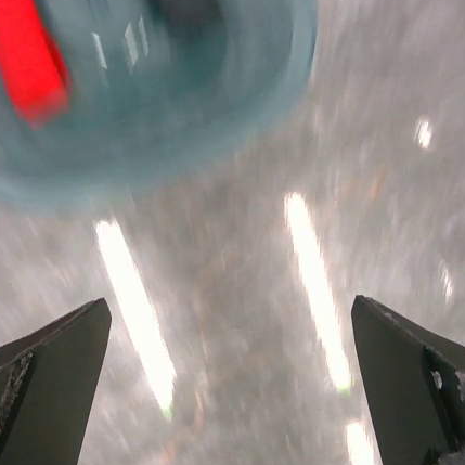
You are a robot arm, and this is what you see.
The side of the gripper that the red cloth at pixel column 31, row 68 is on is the left.
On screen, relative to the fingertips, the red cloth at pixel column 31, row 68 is higher.
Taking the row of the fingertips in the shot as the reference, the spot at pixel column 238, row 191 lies above it.
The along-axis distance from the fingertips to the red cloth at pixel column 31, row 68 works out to 21.1 cm.
